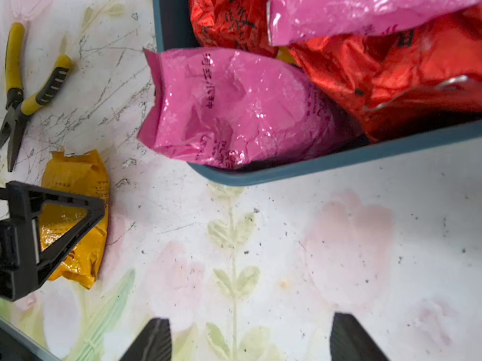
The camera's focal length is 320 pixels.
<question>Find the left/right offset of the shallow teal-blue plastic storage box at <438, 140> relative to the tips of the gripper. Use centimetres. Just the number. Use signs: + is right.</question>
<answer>+7.3</answer>
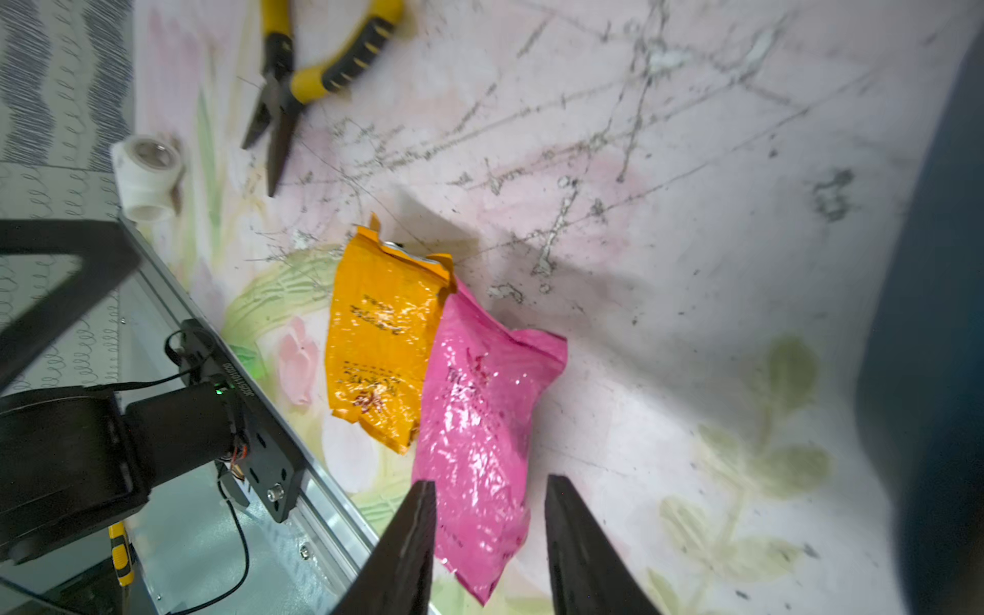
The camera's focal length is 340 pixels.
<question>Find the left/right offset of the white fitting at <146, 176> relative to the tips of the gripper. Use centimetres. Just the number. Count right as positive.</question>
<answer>-29.0</answer>
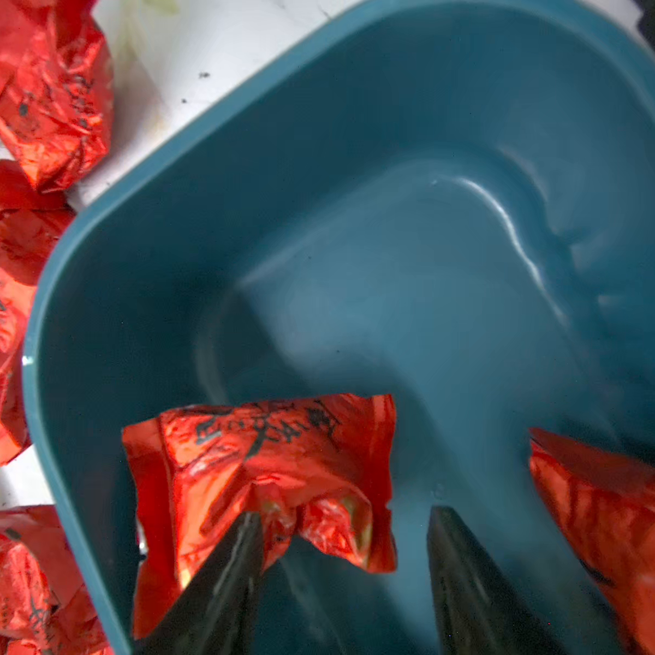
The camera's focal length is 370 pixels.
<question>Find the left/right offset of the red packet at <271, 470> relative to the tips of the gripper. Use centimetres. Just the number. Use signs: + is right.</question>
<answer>-2.0</answer>
